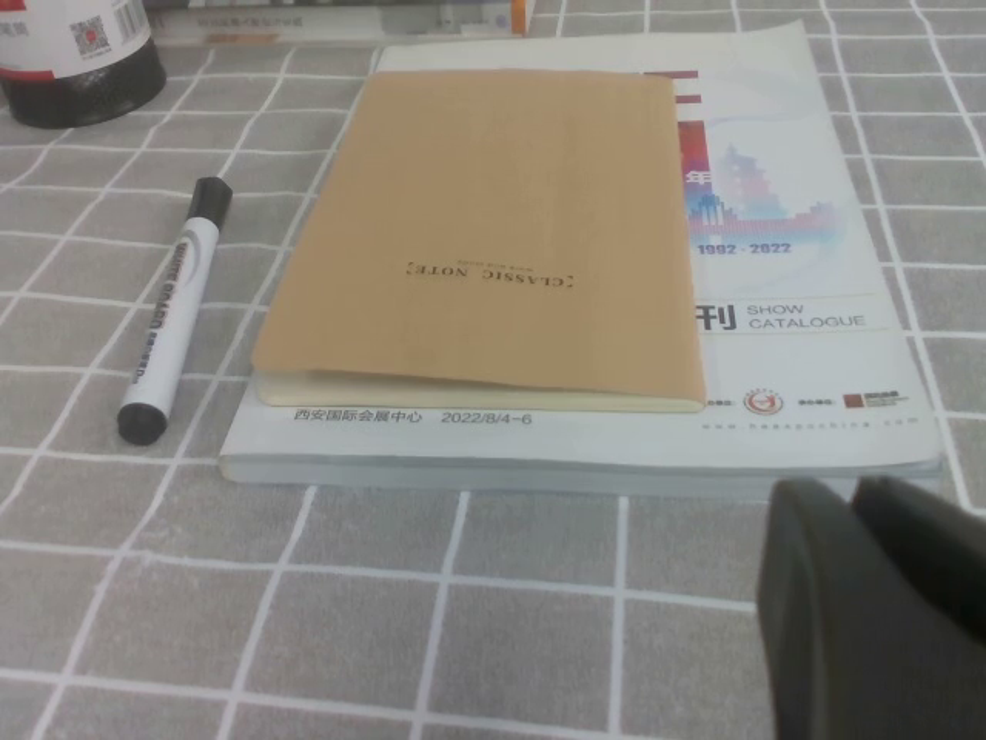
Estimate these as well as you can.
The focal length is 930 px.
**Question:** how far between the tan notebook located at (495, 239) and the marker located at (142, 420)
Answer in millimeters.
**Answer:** 138 millimetres

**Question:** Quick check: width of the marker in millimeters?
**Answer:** 15 millimetres

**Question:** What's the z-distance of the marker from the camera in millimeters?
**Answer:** 309 millimetres

